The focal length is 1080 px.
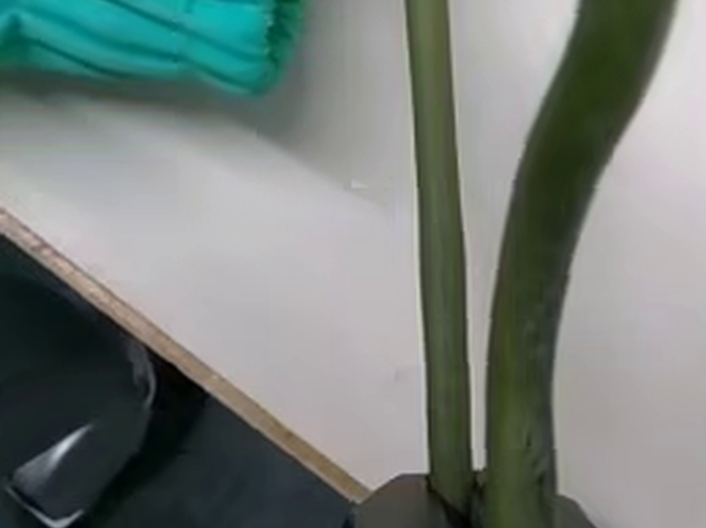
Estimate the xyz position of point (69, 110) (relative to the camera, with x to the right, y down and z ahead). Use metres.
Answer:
(-0.033, -0.018, 0.128)

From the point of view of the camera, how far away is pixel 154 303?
0.127m

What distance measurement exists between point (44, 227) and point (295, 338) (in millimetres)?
32

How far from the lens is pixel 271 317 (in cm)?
12.7

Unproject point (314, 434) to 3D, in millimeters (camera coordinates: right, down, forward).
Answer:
(-4, 20, 125)

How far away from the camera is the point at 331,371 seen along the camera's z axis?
4.96 inches

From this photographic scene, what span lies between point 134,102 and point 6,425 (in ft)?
0.863

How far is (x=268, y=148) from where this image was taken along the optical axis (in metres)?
0.128

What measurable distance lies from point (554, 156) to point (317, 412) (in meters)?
0.069

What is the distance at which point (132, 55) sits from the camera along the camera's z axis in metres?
0.117

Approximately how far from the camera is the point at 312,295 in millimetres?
127

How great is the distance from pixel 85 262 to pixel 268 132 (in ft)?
0.086

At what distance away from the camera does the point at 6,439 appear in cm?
36.5

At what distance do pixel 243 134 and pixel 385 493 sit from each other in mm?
56

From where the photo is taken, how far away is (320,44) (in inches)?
5.09

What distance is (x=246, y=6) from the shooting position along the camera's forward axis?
0.113m

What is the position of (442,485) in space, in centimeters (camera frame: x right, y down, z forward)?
(0.7, 1.8, 8.6)
